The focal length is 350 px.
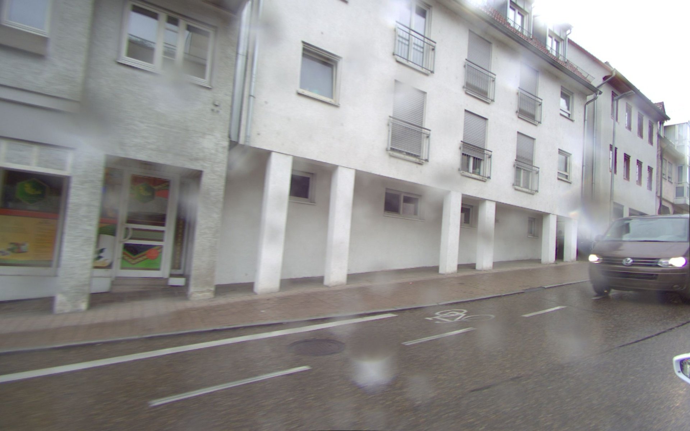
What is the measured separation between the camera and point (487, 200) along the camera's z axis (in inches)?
509

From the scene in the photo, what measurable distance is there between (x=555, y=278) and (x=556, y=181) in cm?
667

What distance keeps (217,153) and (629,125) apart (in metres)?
23.2

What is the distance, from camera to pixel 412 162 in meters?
10.8

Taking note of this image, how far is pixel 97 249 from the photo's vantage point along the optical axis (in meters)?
8.22

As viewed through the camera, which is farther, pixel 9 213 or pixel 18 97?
pixel 9 213

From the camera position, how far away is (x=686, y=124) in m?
25.1

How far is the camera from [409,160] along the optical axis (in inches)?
424

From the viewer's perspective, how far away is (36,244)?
7.66m

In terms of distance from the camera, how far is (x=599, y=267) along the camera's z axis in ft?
28.4

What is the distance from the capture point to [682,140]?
24.5m

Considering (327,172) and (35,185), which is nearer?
(35,185)

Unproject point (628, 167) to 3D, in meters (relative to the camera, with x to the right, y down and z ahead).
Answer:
(16.10, -2.77, 20.25)

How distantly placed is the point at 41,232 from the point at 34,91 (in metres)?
3.25

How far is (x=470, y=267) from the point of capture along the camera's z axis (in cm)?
1221

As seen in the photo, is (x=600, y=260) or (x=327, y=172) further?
(x=327, y=172)

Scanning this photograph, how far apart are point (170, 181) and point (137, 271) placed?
2.26m

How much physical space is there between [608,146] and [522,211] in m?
5.86

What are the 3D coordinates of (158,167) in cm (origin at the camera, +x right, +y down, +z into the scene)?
(-475, -121, 889)

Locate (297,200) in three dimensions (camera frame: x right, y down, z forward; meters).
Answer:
(-1.48, -0.51, 10.44)

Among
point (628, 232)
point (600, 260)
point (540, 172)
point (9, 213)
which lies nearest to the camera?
point (9, 213)

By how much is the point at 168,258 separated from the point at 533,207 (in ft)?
45.1

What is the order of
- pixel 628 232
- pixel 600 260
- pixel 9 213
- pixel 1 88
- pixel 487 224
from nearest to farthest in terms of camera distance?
pixel 1 88
pixel 9 213
pixel 600 260
pixel 628 232
pixel 487 224
